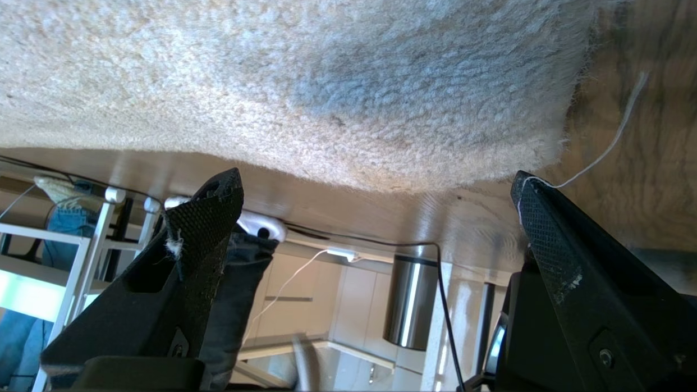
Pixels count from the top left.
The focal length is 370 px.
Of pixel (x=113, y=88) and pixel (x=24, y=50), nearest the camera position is pixel (x=24, y=50).
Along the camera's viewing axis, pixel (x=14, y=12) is fourteen centimetres out.
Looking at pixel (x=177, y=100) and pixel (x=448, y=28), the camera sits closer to pixel (x=448, y=28).
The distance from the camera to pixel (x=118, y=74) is eighteen centimetres.
